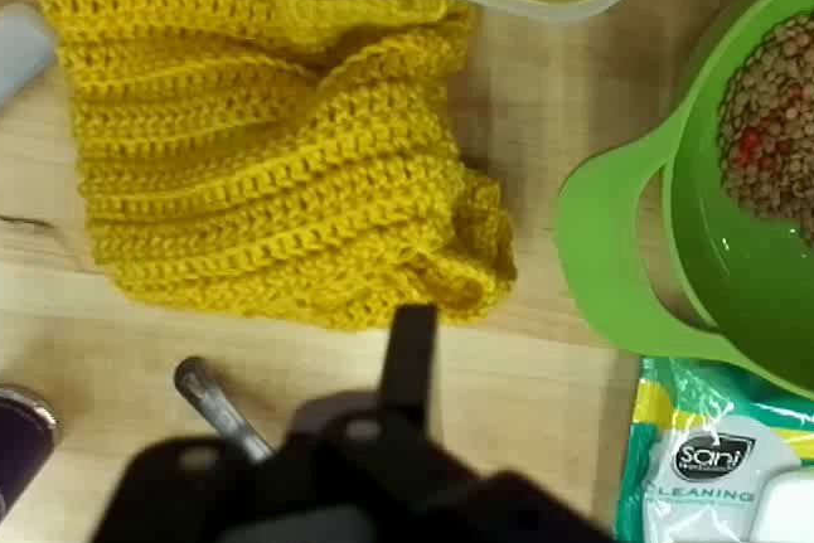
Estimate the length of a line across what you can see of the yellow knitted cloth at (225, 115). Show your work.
Physical size ≈ 15.6 cm
Opposite edges: (77, 143), (451, 74)
Size in pixels = √((451 − 77)² + (143 − 74)²) = 380 px
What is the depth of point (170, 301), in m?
0.375
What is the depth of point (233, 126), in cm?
35.2
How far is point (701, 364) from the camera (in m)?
0.408
